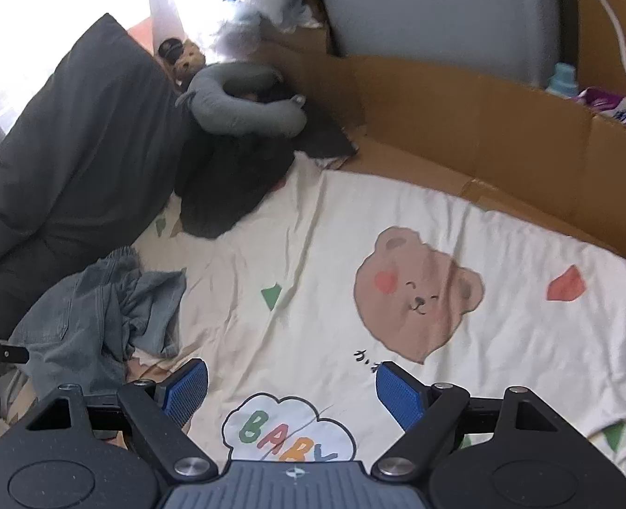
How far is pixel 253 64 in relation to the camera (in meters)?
0.79

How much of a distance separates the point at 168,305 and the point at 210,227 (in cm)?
18.0

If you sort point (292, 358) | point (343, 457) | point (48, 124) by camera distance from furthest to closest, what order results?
point (48, 124)
point (292, 358)
point (343, 457)

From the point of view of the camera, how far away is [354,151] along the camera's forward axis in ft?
2.50

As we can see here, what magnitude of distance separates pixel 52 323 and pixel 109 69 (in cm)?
54.5

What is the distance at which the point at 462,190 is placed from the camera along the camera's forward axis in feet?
2.00

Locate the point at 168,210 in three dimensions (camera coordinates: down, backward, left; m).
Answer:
(-0.107, -0.756, 0.332)

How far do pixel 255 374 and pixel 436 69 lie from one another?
0.59 metres

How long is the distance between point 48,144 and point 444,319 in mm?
815

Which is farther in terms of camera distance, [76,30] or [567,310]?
[76,30]

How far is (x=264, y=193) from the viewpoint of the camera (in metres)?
0.66

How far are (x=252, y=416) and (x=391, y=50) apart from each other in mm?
690

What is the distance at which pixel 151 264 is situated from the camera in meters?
0.67

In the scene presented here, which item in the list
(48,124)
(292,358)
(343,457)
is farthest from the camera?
(48,124)

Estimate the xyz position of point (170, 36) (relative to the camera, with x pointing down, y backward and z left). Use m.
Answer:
(-0.574, -0.714, 0.356)

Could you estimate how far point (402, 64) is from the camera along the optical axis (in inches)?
23.19

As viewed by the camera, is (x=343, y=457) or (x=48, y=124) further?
(x=48, y=124)

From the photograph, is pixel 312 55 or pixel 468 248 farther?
pixel 312 55

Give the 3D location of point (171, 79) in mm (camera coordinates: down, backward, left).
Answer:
(-431, -716, 334)

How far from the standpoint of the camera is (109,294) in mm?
553

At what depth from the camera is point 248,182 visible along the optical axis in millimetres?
649

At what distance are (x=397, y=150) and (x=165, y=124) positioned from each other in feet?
1.71

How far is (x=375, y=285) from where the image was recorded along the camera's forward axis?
0.50 m
